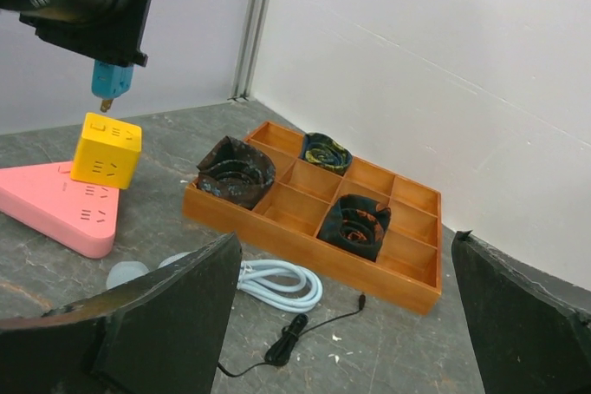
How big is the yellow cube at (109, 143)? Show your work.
Actual size: about 7.9 cm
Endpoints: (99, 184), (116, 119)
Size in the image = sqrt((116 - 99)^2 + (184 - 119)^2) = 67 px
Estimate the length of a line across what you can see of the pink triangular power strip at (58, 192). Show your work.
Actual size: about 7.6 cm
Endpoints: (38, 231), (70, 171)
Size in the image = sqrt((70 - 38)^2 + (231 - 171)^2) = 68 px
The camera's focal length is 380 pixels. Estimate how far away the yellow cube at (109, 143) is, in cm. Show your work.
Depth = focal length * actual size / size in the image = 380 * 7.9 / 67 = 44.8 cm
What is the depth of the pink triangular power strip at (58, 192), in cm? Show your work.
Depth = focal length * actual size / size in the image = 380 * 7.6 / 68 = 42.5 cm
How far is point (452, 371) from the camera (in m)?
0.43
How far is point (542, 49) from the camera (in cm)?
55.6
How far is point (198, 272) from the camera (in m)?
0.11
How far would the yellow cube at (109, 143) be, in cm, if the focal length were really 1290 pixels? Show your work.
Depth = focal length * actual size / size in the image = 1290 * 7.9 / 67 = 152.1 cm
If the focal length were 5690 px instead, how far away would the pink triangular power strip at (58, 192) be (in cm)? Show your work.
Depth = focal length * actual size / size in the image = 5690 * 7.6 / 68 = 635.9 cm
